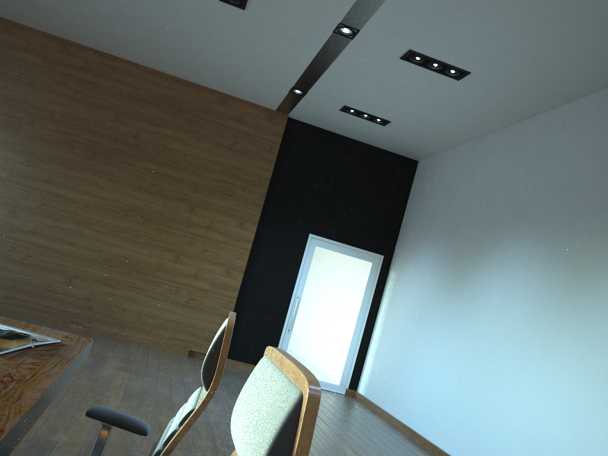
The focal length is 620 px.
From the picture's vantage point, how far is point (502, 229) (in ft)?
21.3

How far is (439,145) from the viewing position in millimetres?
8465

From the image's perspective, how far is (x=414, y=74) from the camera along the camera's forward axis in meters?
6.37

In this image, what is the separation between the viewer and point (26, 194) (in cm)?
817

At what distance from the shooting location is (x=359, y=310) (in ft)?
30.2

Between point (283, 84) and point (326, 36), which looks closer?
point (326, 36)

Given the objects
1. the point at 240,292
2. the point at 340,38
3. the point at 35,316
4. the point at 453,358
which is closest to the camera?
the point at 340,38

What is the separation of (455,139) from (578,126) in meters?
2.37

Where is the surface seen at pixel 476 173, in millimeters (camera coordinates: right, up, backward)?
(2077, 648, -7479)

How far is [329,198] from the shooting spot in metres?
9.19

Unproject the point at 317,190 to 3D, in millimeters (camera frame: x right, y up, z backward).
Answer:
(200, 551, -9153)

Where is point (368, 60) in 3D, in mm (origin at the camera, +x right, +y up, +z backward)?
(650, 1690, -6349)

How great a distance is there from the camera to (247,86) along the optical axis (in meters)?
8.26

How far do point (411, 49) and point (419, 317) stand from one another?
3.44m

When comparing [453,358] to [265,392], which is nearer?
[265,392]

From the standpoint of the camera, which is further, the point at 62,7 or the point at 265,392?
the point at 62,7

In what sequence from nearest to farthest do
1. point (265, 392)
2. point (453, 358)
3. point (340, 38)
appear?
1. point (265, 392)
2. point (340, 38)
3. point (453, 358)

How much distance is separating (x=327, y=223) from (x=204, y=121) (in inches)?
90.5

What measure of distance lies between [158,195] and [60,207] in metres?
1.29

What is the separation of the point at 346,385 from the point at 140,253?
3567mm

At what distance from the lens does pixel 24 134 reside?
26.9ft

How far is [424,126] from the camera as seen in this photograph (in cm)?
787

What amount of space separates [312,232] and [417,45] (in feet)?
12.8
